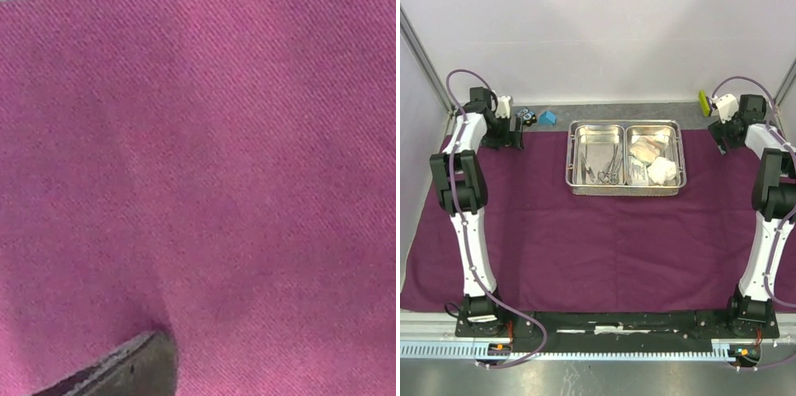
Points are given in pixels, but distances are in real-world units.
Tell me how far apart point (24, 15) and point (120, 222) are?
42 mm

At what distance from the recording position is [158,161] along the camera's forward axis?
0.476 feet

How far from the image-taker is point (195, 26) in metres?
0.137

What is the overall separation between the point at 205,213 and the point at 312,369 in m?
0.043

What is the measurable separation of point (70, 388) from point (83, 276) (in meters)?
0.041

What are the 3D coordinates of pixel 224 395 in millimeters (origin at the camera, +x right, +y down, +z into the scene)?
(6, 44, 158)

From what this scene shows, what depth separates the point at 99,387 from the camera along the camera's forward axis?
11.4 cm

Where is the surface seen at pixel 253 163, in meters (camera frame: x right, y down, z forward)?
(0.011, -0.007, 0.143)

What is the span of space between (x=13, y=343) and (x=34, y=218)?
1.12 inches

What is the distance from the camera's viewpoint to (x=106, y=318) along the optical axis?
0.156 m

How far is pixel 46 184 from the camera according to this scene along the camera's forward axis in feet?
0.489

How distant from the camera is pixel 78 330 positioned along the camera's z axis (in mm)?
157

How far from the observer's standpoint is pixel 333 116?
138 mm

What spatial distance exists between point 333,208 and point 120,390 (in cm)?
5.4

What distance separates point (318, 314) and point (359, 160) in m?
0.035

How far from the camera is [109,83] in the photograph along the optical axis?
0.466ft

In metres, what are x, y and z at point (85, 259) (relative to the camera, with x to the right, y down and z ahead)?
(-0.022, 0.013, 0.153)

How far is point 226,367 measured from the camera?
0.156 m
